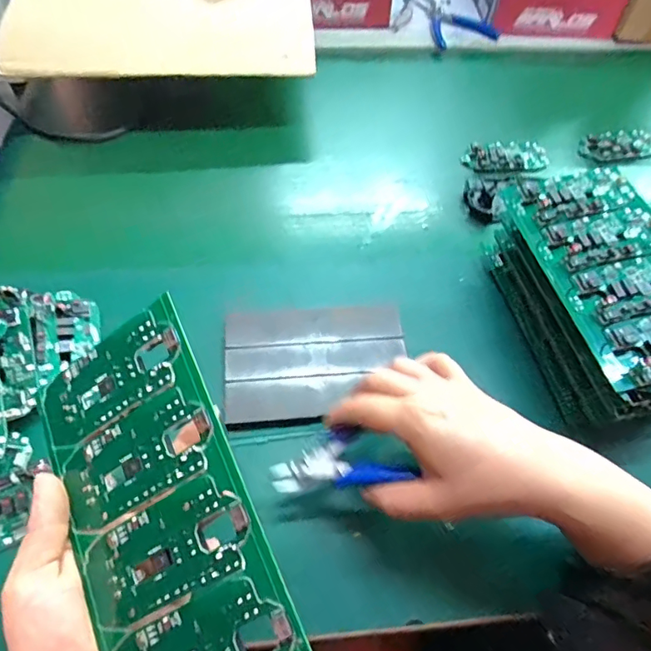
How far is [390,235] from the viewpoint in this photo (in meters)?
0.499

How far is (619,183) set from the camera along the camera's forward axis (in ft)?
1.345

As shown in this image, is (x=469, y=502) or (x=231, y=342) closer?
(x=469, y=502)

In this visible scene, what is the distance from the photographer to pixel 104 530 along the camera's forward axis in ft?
0.832

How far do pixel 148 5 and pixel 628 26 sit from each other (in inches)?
24.93

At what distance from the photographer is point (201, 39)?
549 millimetres

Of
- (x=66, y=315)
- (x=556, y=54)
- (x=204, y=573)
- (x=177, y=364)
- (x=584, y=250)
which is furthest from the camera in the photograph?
(x=556, y=54)

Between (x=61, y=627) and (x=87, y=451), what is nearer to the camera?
(x=61, y=627)

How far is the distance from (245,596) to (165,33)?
57.3 centimetres

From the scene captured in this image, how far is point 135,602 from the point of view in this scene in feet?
0.783

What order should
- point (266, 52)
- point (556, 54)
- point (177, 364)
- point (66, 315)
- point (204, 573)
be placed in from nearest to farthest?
point (204, 573) < point (177, 364) < point (66, 315) < point (266, 52) < point (556, 54)

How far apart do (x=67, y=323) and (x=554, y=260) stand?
39.1cm

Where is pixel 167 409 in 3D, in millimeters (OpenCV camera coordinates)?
(-81, 43, 251)

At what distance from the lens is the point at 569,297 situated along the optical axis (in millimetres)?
358

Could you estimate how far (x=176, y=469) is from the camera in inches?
9.58

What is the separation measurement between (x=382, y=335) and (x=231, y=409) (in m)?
0.138

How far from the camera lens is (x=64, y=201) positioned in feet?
1.984

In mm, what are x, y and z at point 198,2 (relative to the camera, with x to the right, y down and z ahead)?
(-145, -369, 563)

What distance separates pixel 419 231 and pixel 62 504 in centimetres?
39.5

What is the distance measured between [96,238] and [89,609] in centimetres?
49.8

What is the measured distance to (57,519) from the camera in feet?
0.838

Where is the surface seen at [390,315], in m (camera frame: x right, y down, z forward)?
(0.057, -0.008, 0.427)
